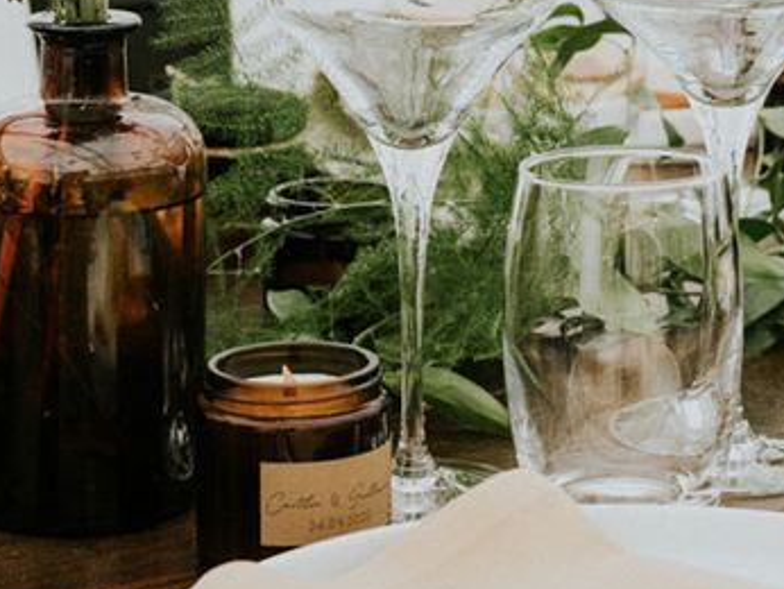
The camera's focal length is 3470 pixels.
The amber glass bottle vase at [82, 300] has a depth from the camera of 44.7 inches.
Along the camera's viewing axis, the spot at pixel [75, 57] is 44.7 inches out.
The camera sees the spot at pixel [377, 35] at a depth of 43.8 inches.
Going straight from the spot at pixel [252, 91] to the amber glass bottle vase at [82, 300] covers 7.6 inches.
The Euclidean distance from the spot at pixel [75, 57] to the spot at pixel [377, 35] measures 4.0 inches.
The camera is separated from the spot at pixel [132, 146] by 45.0 inches.
